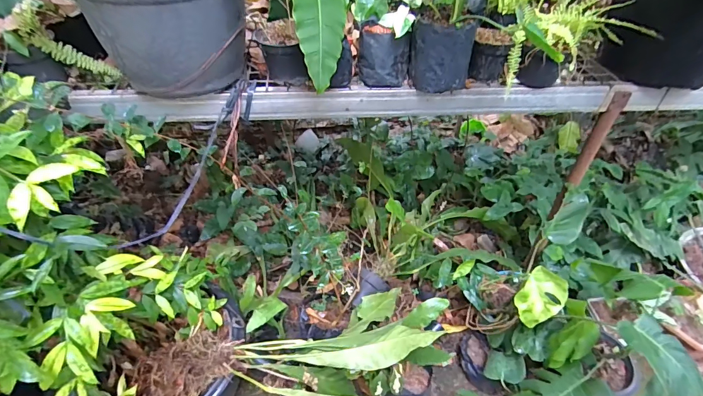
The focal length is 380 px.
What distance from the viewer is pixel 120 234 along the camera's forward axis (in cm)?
180.4

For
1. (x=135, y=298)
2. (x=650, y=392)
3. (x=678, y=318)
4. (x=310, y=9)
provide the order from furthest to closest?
(x=678, y=318), (x=135, y=298), (x=650, y=392), (x=310, y=9)

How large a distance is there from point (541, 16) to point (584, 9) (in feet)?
0.291

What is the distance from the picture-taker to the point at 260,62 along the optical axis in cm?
97.6

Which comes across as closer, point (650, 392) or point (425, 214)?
point (650, 392)

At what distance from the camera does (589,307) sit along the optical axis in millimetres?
1422

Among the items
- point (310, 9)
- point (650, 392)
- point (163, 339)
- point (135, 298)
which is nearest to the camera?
point (310, 9)

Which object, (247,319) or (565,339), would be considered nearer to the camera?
(565,339)

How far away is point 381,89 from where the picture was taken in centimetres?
93.2

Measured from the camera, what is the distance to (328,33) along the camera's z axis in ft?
2.600

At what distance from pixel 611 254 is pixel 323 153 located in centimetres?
149.2

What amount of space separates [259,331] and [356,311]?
0.388 meters

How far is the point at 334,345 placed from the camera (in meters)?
1.206

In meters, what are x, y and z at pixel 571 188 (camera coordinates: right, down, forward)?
(0.690, -0.030, 1.184)

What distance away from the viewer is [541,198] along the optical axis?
5.261ft

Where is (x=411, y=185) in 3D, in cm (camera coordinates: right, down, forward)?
(31.6, -6.7, 200.7)

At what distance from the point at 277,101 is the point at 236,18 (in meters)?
0.197

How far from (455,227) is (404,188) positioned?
12.85 inches

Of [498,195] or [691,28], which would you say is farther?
[498,195]

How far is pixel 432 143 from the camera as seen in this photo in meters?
1.990

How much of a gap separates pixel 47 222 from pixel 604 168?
2.070 metres

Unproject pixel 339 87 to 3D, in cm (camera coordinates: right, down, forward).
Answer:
(-2.9, -26.4, 91.4)

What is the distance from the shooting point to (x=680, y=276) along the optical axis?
4.885 ft
